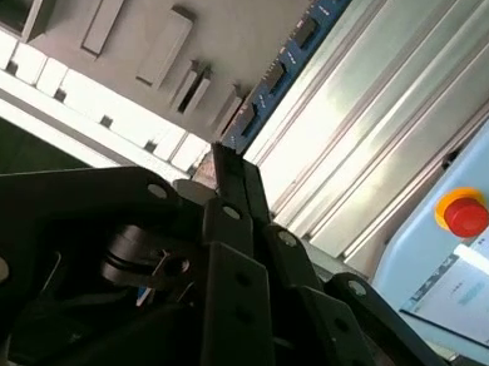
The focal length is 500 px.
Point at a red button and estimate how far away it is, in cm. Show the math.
Pixel: (467, 218)
Edges: (458, 199), (475, 234)
Size in pixels = √((475 − 458)² + (234 − 199)²) = 39 px
Real size ≈ 2.9 cm
Distance = focal length × real size ÷ size in pixels = 500 × 2.9 ÷ 39 = 37.2 cm
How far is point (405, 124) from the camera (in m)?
0.380
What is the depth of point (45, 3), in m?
0.314
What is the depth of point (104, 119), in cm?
38.9
